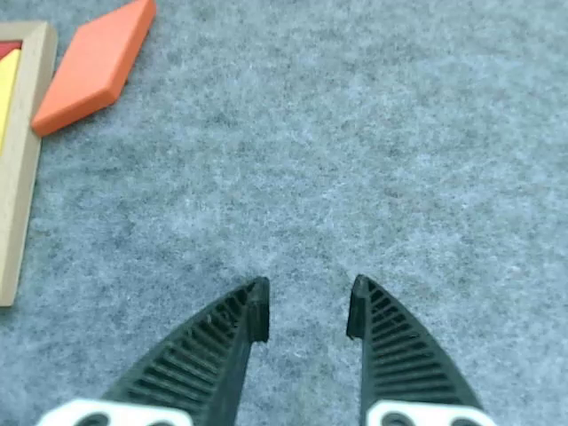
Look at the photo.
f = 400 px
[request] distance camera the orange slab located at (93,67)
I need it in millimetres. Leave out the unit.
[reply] 164
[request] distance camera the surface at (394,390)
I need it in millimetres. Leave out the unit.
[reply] 82
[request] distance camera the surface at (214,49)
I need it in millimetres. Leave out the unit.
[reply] 175
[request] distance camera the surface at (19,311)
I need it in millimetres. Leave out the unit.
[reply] 149
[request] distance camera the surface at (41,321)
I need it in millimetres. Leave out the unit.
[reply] 147
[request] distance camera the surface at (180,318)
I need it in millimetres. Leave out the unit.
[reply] 146
